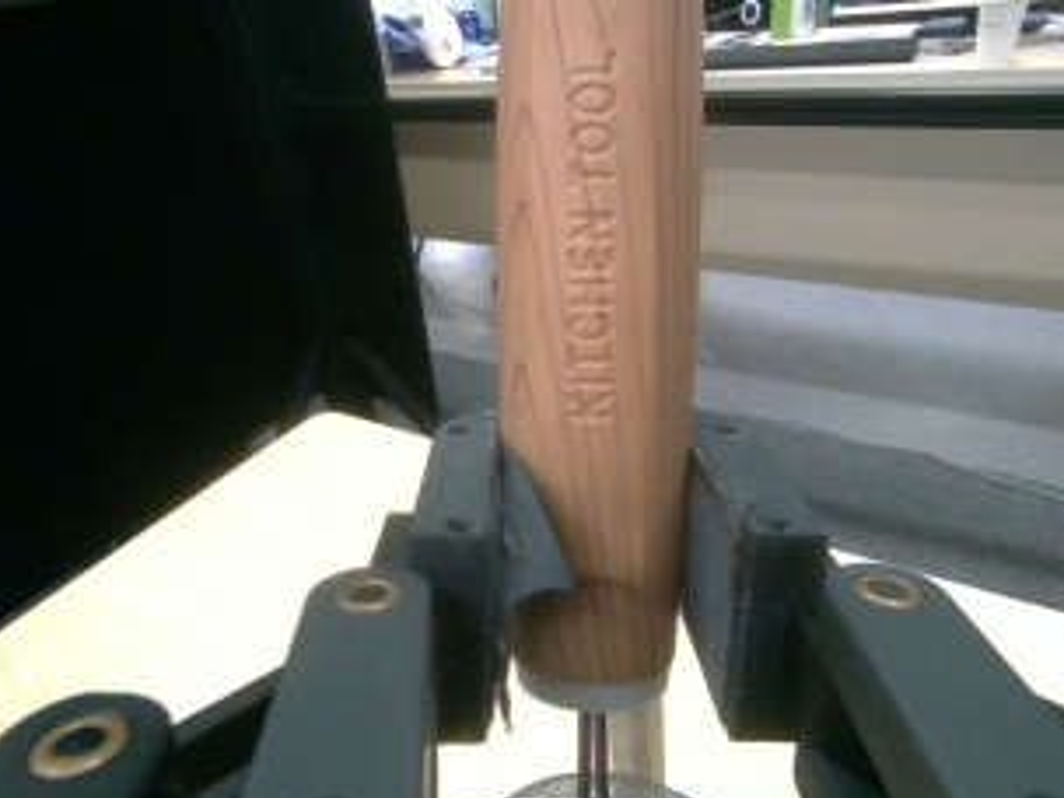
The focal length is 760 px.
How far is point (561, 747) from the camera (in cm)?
40.6
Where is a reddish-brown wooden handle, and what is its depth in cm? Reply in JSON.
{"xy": [603, 61], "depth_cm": 8.0}
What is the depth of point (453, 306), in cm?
219.6
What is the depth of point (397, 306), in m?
1.393
